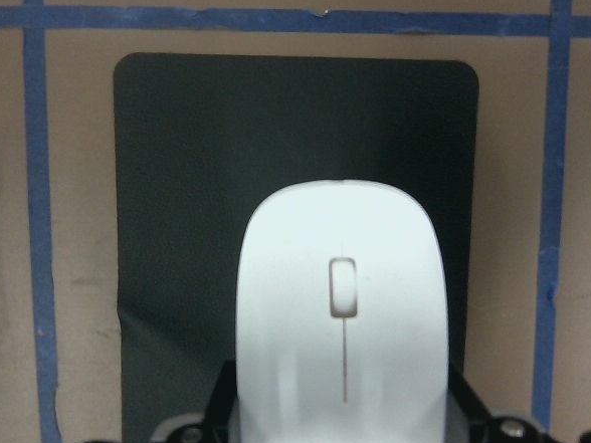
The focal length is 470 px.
In camera coordinates, the point at x=307, y=388 has a depth of 13.2 cm.
The estimated depth of the point at x=173, y=169 from the camera is 21.6 cm.
The distance between the camera and the point at x=187, y=82 comes out to 21.2 cm.
